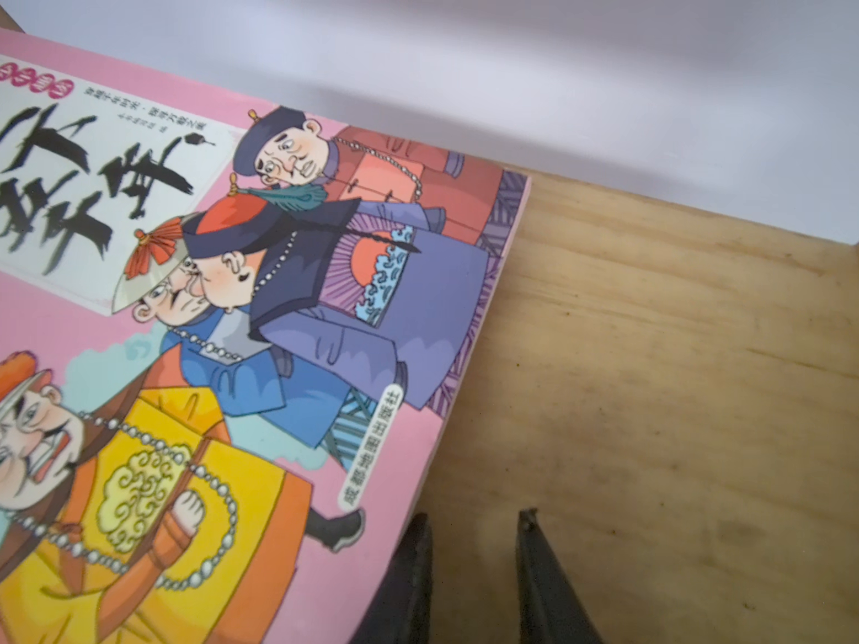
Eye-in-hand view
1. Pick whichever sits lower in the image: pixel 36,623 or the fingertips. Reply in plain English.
Pixel 36,623 is lower in the image.
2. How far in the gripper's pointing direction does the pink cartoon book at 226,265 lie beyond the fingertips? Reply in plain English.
About 4.3cm along the axis.
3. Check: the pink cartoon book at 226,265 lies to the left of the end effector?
yes
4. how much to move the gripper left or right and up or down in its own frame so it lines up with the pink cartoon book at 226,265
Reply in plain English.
Move the gripper 7.3cm to the left and 5.3cm up.
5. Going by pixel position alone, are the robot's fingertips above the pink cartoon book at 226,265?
No.
